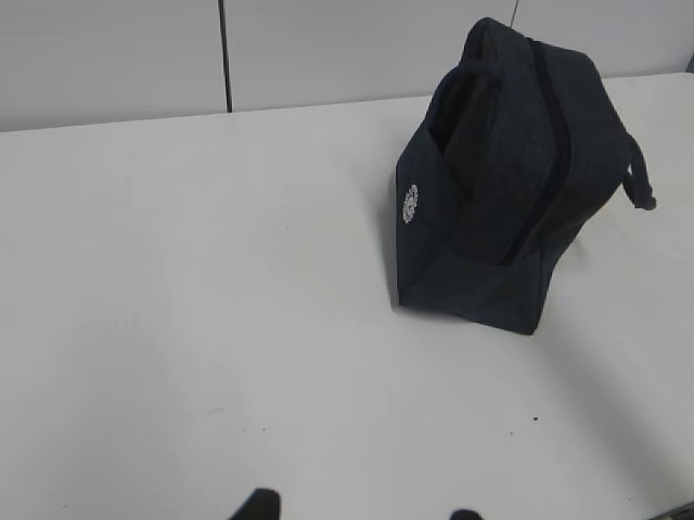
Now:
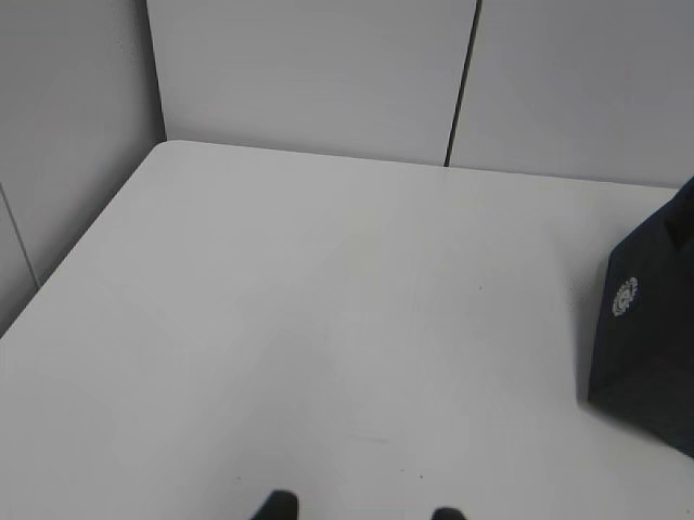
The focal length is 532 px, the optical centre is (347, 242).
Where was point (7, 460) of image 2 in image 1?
out of view
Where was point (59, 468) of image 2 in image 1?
out of view
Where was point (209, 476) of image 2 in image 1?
out of view
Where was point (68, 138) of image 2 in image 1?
out of view
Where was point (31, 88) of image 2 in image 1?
out of view
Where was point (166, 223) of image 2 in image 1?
out of view
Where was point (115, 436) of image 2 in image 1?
out of view
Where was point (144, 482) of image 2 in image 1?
out of view
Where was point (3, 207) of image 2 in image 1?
out of view
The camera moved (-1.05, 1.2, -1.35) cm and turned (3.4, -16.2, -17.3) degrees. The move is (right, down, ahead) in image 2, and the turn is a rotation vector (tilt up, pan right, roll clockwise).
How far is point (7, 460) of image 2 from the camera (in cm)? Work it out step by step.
In image 1: out of view, so can't triangulate
Depth by eye ≈ 35.1 cm
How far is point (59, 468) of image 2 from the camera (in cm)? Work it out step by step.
In image 1: out of view, so can't triangulate
Depth by eye ≈ 35.1 cm
